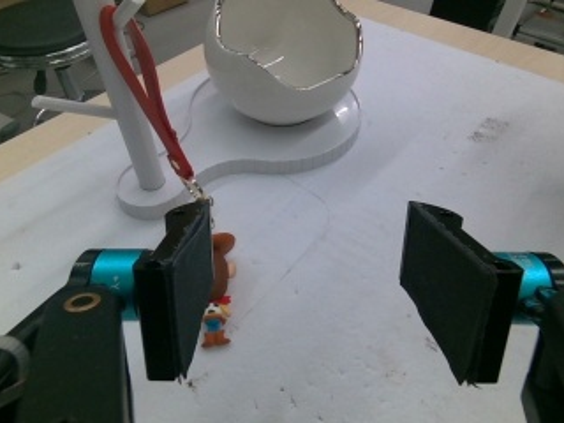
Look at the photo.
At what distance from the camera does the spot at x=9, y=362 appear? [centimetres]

6.0 cm

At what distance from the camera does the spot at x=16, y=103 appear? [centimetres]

147.5 cm

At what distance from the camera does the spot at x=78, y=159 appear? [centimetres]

33.6 cm

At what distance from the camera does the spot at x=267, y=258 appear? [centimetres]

27.4 cm

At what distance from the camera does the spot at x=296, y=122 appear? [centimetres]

33.3 cm

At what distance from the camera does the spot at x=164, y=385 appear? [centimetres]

21.6 cm

